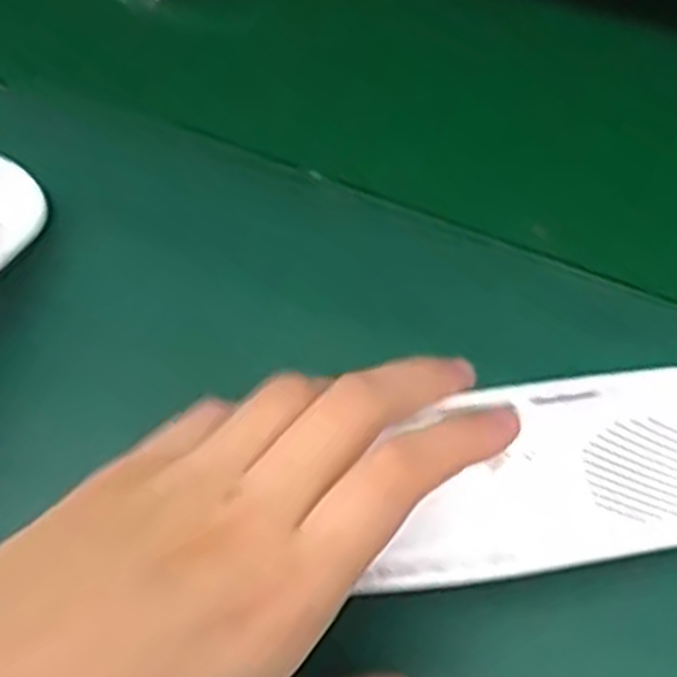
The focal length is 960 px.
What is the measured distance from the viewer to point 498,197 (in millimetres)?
738

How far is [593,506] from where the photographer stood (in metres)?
0.288

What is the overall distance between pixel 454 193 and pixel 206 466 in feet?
1.680

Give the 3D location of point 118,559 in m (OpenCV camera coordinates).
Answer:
(-0.049, 0.050, 0.227)

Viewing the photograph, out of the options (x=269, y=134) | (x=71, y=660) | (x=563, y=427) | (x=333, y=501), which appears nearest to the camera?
(x=71, y=660)

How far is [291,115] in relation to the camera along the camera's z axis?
632 mm

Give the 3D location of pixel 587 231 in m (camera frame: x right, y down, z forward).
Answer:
(0.199, -0.085, 0.753)

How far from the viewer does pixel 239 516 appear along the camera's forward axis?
0.234 meters

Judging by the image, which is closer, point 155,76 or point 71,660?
point 71,660

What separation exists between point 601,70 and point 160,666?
2.040ft

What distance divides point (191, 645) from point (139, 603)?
0.015 metres

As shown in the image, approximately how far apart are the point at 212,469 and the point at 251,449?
0.035 ft

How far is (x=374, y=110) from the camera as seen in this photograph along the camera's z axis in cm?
67.1

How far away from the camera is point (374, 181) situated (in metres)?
0.682

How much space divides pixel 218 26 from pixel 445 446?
39.3 centimetres

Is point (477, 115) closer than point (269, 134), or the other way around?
point (269, 134)

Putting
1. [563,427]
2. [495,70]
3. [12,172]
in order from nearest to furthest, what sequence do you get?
[563,427], [12,172], [495,70]

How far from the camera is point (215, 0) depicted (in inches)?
21.95

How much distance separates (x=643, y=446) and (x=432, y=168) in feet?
1.455

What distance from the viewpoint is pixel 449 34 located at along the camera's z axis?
26.61 inches

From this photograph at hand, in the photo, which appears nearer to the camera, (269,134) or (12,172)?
(12,172)

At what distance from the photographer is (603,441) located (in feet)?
0.961

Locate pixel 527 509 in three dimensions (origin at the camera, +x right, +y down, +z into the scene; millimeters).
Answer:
(57, 52, 285)
